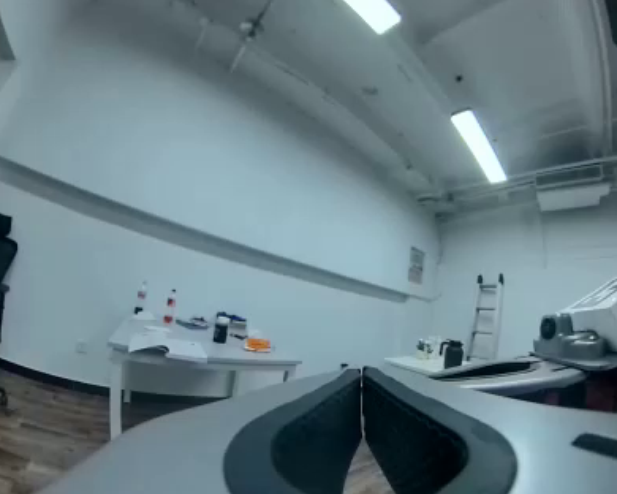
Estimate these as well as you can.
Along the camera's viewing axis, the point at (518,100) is 1.733 m out.
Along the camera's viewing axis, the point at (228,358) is 1.171 m out.
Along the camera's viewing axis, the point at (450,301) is 3.522 m out.
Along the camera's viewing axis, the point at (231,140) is 2.162 m out.
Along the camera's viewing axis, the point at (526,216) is 2.798 m out.
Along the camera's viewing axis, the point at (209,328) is 1.840 m out.
